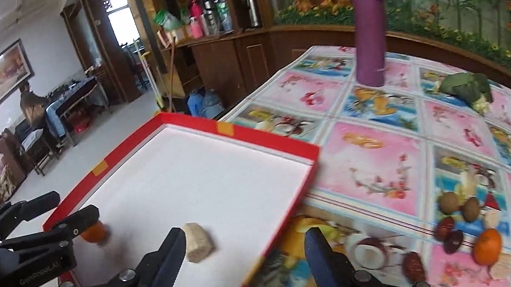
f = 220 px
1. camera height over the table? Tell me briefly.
It's 175 mm up.
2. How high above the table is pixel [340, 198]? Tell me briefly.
It's 0 mm up.
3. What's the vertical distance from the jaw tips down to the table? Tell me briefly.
I'd estimate 61 mm.
